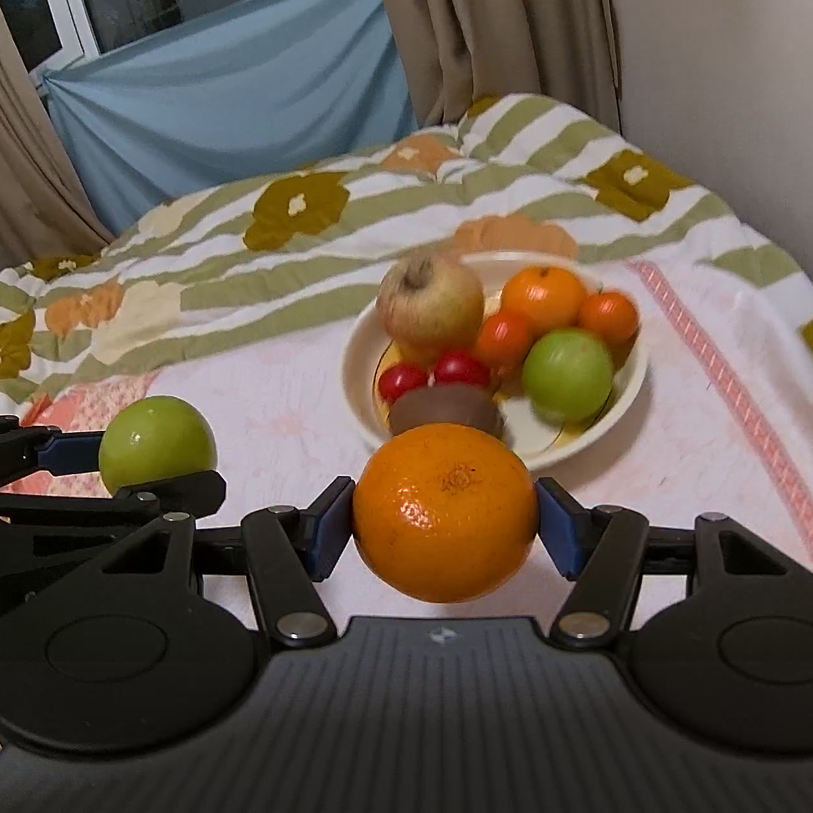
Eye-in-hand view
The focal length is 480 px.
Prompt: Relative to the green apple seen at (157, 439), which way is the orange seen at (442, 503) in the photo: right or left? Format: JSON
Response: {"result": "right"}

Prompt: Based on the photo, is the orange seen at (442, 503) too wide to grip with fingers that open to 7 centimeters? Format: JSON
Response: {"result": false}

